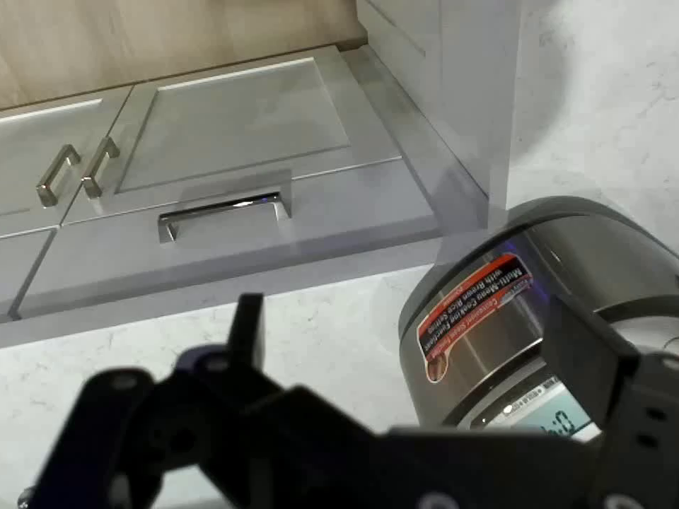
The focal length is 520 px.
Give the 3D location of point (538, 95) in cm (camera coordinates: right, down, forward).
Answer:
(13.9, -11.2, 37.6)

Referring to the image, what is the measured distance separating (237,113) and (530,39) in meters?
0.608

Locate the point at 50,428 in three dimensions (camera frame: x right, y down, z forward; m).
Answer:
(-0.284, 0.172, 0.493)

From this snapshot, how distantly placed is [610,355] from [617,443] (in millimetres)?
50

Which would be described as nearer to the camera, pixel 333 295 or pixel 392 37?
pixel 333 295

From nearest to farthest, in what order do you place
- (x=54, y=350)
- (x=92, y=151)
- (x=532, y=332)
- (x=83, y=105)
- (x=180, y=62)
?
(x=532, y=332) → (x=54, y=350) → (x=92, y=151) → (x=83, y=105) → (x=180, y=62)

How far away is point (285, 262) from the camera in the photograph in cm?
49.7

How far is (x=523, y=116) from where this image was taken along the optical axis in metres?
0.384

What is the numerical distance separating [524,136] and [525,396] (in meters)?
0.189

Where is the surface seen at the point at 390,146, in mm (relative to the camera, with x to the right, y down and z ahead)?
(65, -140, 678)

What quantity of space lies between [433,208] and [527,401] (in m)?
0.258

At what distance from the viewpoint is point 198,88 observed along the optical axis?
1.022m

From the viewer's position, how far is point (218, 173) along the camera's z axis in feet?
2.259

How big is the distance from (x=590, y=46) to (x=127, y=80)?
3.500 feet

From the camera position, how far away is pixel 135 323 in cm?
43.0

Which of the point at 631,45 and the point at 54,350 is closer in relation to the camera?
the point at 631,45

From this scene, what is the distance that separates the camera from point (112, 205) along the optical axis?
0.651m

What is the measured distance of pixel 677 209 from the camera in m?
0.453

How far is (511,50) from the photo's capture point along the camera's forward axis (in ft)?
1.201

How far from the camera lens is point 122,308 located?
44.8cm

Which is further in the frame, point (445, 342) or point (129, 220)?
point (129, 220)

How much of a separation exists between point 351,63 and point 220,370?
3.197 ft

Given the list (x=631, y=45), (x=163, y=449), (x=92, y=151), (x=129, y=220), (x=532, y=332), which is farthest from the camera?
(x=92, y=151)
